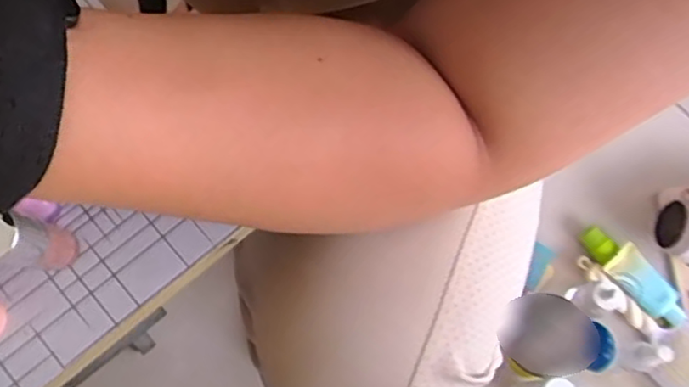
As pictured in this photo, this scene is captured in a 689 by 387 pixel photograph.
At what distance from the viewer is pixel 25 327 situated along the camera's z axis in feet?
0.863

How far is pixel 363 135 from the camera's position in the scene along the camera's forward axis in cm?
24.1

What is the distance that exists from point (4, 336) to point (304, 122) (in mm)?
156

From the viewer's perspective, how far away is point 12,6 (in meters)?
0.181

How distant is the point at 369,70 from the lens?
0.806ft

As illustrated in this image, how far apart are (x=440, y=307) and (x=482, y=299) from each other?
0.097ft

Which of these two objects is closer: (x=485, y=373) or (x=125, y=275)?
(x=125, y=275)

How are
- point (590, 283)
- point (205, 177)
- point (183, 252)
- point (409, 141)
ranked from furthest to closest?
point (590, 283) → point (183, 252) → point (409, 141) → point (205, 177)

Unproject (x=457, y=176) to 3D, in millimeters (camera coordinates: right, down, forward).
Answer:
(45, -6, 268)

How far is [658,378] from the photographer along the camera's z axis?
2.401 feet

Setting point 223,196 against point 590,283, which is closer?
point 223,196

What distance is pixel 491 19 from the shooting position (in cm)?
24.1

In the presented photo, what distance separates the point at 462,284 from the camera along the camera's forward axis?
0.325 m

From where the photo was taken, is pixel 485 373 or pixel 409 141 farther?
pixel 485 373

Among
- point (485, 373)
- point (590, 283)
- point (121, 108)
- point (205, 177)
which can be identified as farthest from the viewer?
point (590, 283)

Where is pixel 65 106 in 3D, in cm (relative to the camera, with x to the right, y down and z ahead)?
(-8.2, -2.5, 18.8)

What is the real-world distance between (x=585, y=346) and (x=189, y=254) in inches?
22.41

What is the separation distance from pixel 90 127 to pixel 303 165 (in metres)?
0.074

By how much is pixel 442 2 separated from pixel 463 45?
0.019 meters

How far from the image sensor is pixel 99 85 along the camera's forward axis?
19.3 cm

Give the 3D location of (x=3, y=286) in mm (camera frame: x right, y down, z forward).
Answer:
(-146, 40, 268)

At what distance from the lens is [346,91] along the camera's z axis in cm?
23.9

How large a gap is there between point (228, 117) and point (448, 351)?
0.168 meters
